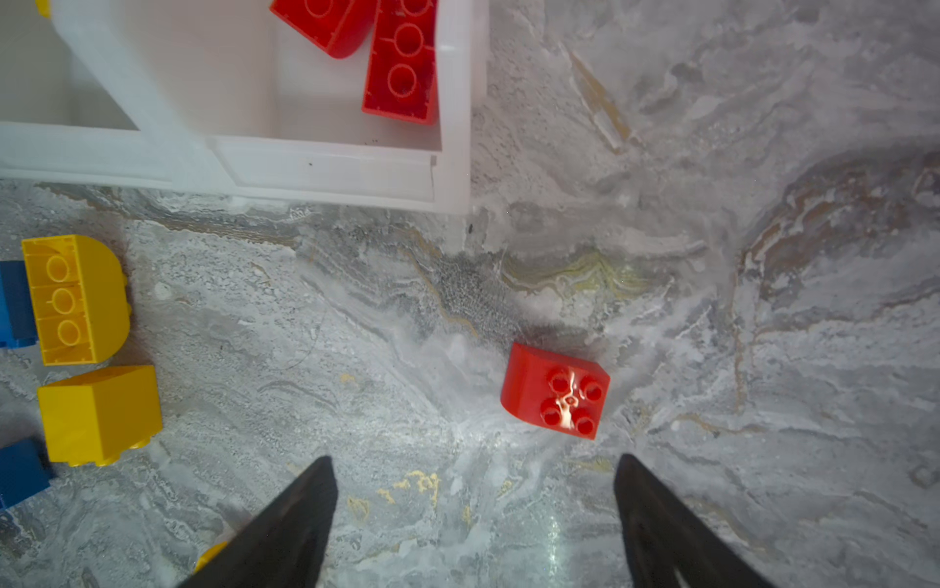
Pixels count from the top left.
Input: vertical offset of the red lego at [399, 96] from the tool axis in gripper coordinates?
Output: up: 0.093 m
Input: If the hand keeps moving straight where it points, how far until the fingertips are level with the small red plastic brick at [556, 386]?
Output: 0.061 m
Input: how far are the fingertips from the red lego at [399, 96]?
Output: 0.144 m
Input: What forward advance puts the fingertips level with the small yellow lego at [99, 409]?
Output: 0.063 m
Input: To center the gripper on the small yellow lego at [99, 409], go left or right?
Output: left
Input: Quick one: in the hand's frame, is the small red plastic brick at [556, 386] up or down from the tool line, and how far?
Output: down: 0.023 m
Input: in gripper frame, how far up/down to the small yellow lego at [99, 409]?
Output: down: 0.041 m
